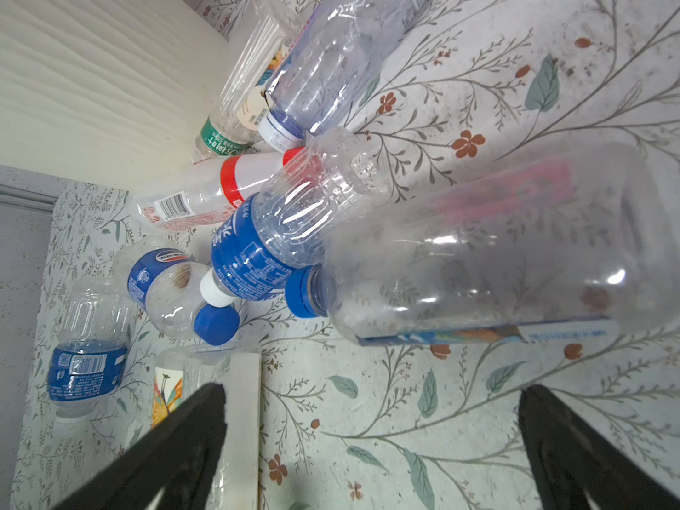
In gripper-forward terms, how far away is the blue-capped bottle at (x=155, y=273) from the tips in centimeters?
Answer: 16.3 centimeters.
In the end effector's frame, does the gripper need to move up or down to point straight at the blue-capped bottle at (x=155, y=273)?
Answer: Down.
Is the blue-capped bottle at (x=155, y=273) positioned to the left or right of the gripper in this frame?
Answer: Left.
